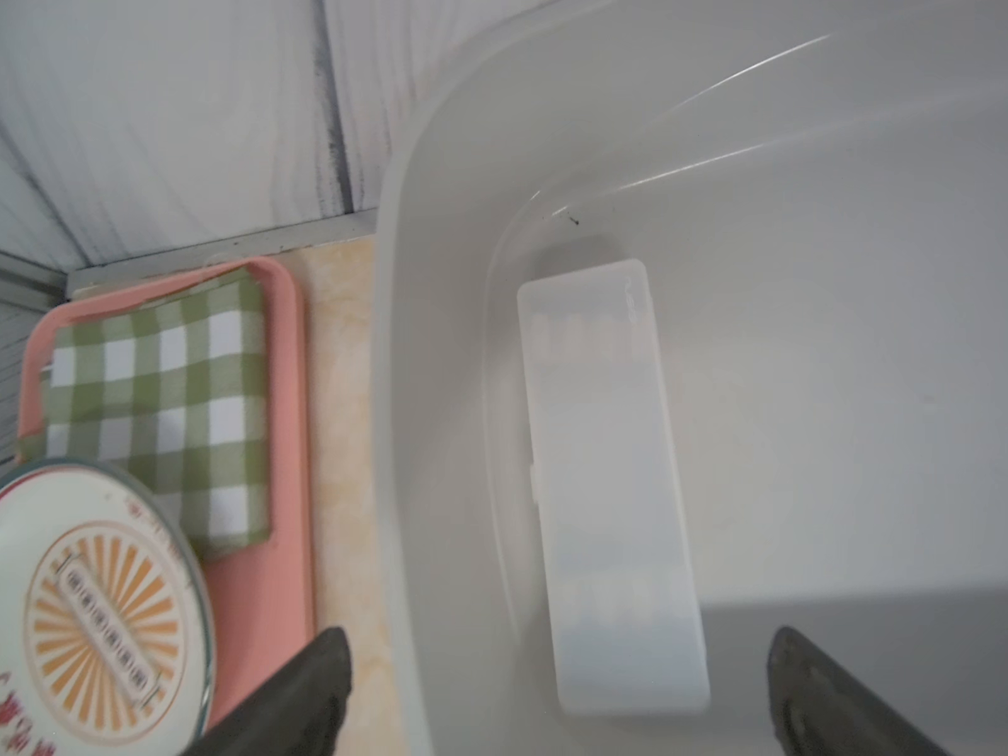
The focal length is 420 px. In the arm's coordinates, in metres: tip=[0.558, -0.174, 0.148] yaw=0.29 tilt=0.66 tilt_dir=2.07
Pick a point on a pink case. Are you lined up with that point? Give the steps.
Pink case: pixel (260, 584)
Spot straight below the gripper: (579, 556)
Gap right in the picture: about -0.192 m
Gap up in the picture: about -0.025 m
Picture right, in the arm's axes = (cos(yaw), sin(yaw)) = (cos(0.29), sin(0.29)) = (0.958, 0.286)
Picture up, in the arm's axes = (-sin(yaw), cos(yaw)) = (-0.286, 0.958)
Move = gap right * picture right + gap up * picture up = -0.192 * (0.958, 0.286) + (-0.025) * (-0.286, 0.958) = (-0.177, -0.079) m
Target = tip + move = (0.558, -0.174) + (-0.177, -0.079) = (0.381, -0.253) m
Distance to move = sqrt((-0.177)^2 + (-0.079)^2) = 0.194 m
Lined up (within 0.02 m)? 0.194 >= 0.02, so no
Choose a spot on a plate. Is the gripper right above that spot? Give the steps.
Plate: pixel (75, 612)
Spot straight below the gripper: (579, 556)
Gap right in the picture: about -0.305 m
Gap up in the picture: about -0.040 m
Picture right, in the arm's axes = (cos(yaw), sin(yaw)) = (cos(0.29), sin(0.29)) = (0.958, 0.286)
Picture up, in the arm's axes = (-sin(yaw), cos(yaw)) = (-0.286, 0.958)
Move = gap right * picture right + gap up * picture up = -0.305 * (0.958, 0.286) + (-0.040) * (-0.286, 0.958) = (-0.281, -0.126) m
Target = tip + move = (0.558, -0.174) + (-0.281, -0.126) = (0.277, -0.300) m
Distance to move = sqrt((-0.281)^2 + (-0.126)^2) = 0.308 m
Lined up (within 0.02 m)? 0.308 >= 0.02, so no
